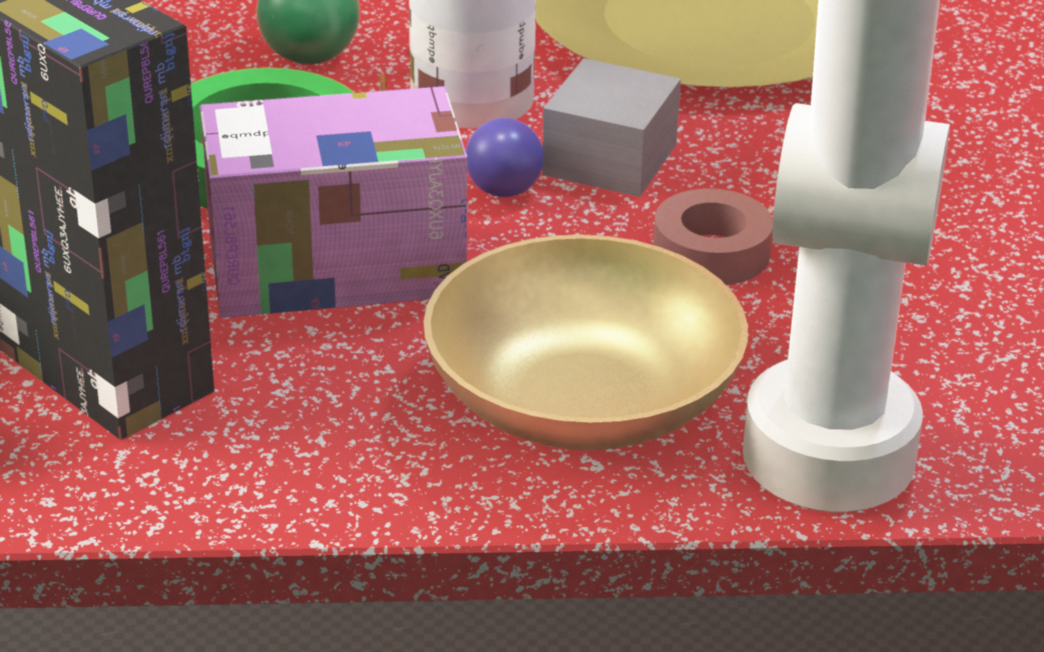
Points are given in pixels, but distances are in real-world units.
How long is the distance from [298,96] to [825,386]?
0.39m

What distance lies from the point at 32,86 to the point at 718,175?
0.40m

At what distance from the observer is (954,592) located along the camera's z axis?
79.18 inches

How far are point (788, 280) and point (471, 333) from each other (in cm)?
16.8

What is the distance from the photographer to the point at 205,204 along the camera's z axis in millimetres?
1149

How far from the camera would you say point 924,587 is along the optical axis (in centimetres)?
96.5

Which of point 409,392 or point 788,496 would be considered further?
point 409,392

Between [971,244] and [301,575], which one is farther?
[971,244]

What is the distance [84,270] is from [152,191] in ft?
0.15

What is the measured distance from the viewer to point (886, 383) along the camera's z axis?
95.3 centimetres

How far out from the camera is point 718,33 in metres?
1.30

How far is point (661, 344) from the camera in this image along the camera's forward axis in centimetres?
104.6

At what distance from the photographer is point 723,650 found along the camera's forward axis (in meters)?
1.95

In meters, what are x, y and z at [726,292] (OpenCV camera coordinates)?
(0.091, -0.015, 1.026)

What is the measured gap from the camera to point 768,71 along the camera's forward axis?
1251mm

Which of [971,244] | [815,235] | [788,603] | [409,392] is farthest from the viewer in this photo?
[788,603]

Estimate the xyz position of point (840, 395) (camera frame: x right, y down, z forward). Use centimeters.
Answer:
(13.1, 2.9, 94.4)

